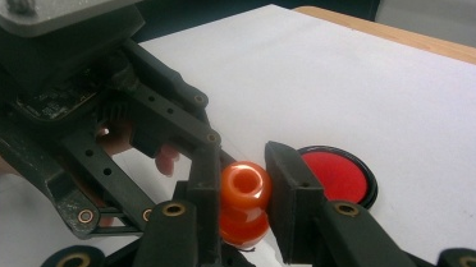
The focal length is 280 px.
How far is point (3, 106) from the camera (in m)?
0.097
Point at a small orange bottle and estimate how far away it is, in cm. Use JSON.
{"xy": [246, 182], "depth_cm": 9.0}
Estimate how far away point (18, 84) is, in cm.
9.8
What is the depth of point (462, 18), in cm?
126.3
